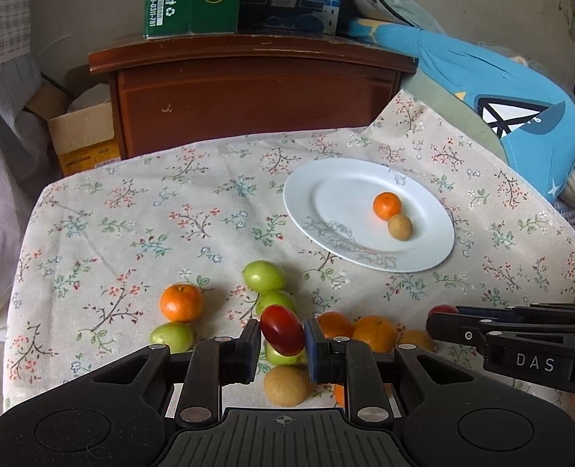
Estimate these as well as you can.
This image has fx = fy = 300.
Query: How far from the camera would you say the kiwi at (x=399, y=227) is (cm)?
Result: 30.0 cm
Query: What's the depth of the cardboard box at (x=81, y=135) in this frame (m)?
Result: 0.419 m
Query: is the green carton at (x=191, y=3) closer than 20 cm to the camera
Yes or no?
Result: no
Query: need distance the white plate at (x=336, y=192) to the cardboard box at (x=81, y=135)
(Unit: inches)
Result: 17.3 in
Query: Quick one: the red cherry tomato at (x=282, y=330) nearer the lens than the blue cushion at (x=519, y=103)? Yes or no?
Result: yes
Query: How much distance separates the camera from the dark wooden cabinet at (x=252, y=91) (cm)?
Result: 39.1 cm
